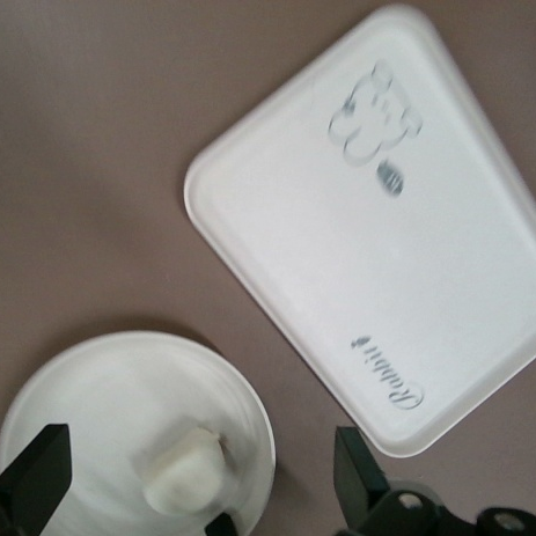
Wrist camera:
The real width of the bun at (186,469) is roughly 7.0 centimetres.
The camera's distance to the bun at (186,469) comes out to 34.8 centimetres.
